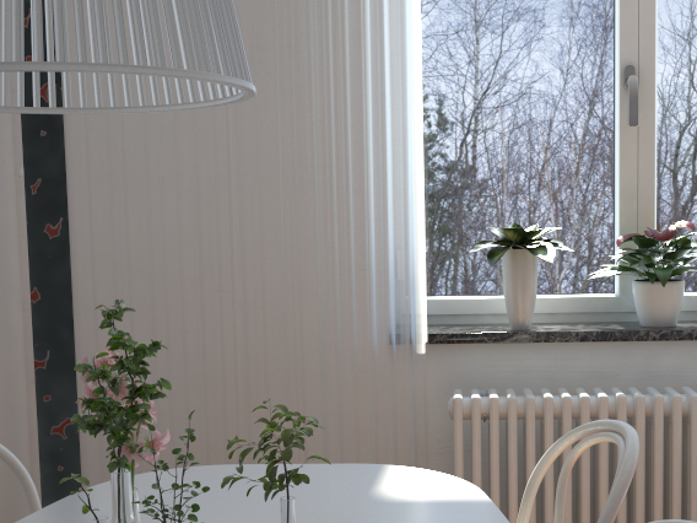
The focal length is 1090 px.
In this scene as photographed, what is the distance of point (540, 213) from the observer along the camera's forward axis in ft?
11.1

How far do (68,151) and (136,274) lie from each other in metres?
0.40

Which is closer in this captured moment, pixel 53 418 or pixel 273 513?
pixel 273 513

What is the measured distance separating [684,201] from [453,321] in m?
0.80

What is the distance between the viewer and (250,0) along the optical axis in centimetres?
312

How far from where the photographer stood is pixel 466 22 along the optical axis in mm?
3374

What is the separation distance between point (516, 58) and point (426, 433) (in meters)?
1.18

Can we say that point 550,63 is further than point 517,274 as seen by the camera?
Yes

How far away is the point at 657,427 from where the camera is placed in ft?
9.52

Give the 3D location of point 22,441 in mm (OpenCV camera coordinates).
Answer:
(-968, 535, 3242)

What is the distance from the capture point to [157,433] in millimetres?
1399

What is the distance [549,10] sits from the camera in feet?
11.0

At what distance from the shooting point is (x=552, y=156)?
3.37 m

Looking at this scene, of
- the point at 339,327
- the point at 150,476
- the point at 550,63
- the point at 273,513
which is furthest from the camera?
the point at 550,63

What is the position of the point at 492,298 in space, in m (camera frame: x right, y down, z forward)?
(0.45, 0.12, 3.36)

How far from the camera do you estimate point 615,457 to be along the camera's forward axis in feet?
9.71

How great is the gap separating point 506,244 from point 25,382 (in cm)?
149

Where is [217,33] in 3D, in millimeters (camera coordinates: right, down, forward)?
(-92, -161, 785)

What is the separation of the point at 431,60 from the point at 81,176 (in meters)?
1.11

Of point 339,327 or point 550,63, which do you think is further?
point 550,63

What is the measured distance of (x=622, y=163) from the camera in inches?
130

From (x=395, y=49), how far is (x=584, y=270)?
36.1 inches

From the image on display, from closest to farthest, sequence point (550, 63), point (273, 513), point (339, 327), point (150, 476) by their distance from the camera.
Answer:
point (273, 513) → point (150, 476) → point (339, 327) → point (550, 63)
